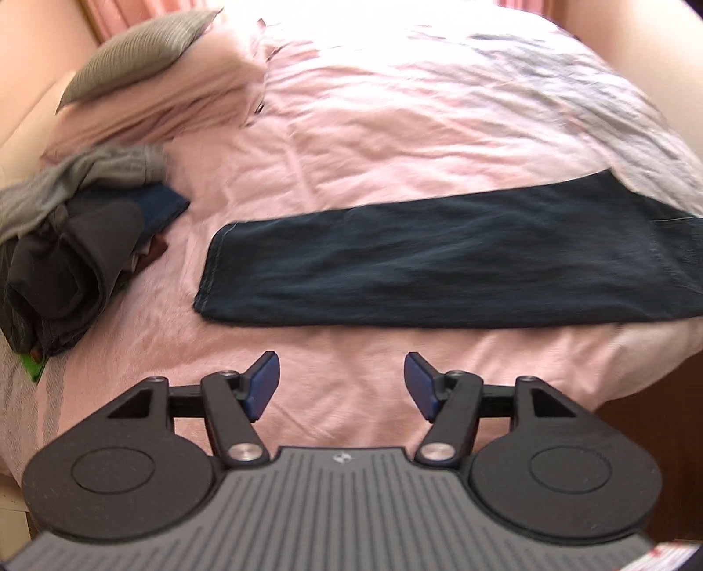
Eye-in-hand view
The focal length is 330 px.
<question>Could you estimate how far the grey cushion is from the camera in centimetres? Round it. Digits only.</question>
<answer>52</answer>
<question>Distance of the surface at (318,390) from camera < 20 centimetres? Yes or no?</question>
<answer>no</answer>
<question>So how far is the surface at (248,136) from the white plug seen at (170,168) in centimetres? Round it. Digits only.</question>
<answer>not in view</answer>
